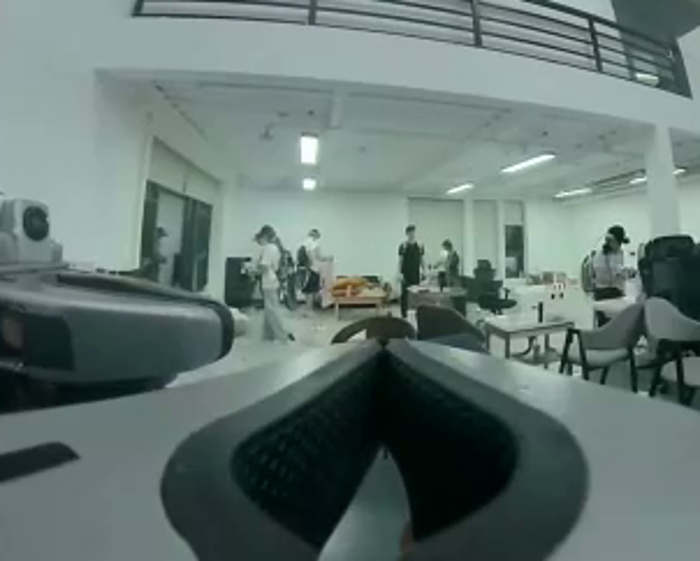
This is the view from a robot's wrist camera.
Which of the spot at [439, 63] or the spot at [446, 140] is the shorter distance from the camera? -> spot at [439, 63]
In the actual world, the spot at [439, 63] is how far from the spot at [460, 5], in feet? Number only. -> 3.5
What distance separates the spot at [235, 47] from the camera, in feet? Number only. -> 8.5
Where along the depth axis is the spot at [620, 63], counting from the camera, in feet? Number only. -> 10.8
